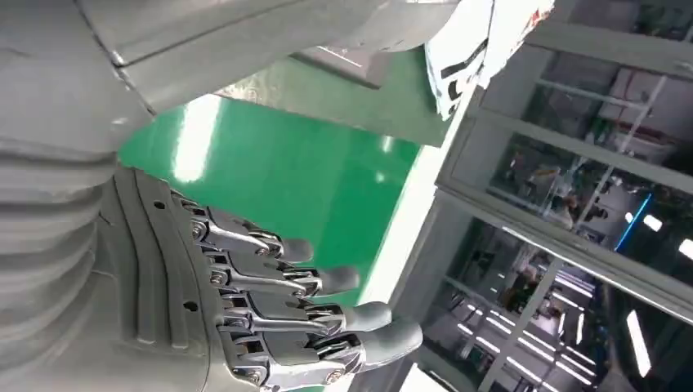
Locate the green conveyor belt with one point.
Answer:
[286, 163]

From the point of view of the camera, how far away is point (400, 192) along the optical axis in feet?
2.845
